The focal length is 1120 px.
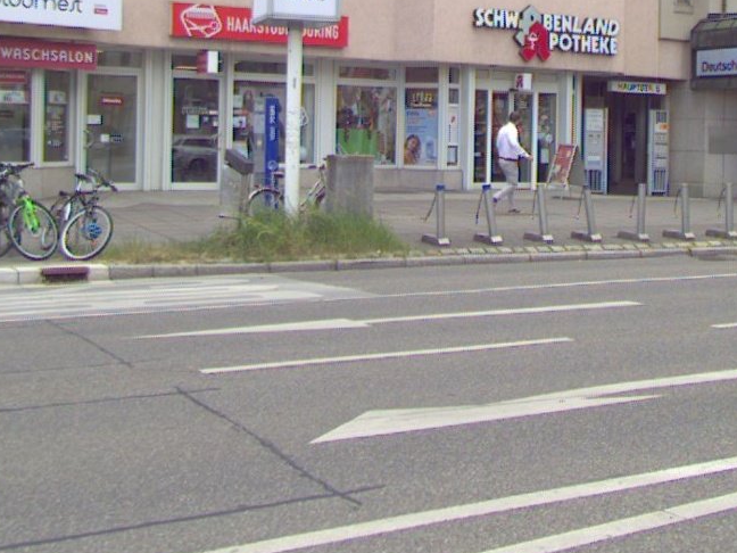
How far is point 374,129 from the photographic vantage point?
83.1ft

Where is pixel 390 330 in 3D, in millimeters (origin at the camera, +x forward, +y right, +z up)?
(8706, 177, -384)

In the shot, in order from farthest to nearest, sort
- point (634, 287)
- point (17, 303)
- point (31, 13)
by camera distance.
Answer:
point (31, 13), point (634, 287), point (17, 303)

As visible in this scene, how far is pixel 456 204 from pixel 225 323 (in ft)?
37.4

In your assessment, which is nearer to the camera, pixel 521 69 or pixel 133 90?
pixel 133 90

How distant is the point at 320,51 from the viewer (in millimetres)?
23587

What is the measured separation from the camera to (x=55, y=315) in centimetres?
941

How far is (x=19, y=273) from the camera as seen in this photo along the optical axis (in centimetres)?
1242

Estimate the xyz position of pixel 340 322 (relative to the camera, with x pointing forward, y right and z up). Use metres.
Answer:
(9.01, -0.22, -0.34)

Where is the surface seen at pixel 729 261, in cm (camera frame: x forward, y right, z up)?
(1391, 450, 19)

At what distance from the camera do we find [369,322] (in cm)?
881

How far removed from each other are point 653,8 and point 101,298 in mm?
20374

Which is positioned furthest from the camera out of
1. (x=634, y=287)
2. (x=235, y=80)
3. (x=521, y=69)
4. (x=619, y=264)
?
(x=521, y=69)

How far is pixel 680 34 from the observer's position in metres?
27.7

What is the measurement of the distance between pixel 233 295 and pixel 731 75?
19.1m

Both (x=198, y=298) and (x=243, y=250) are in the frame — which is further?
(x=243, y=250)

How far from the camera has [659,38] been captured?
27379 millimetres

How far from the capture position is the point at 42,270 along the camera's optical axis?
12634 mm

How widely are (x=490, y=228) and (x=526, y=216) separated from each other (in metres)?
2.80

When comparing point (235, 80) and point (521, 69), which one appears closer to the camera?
point (235, 80)

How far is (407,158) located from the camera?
24639 mm

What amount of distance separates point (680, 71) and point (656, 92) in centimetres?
83

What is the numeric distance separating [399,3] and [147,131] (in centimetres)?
588
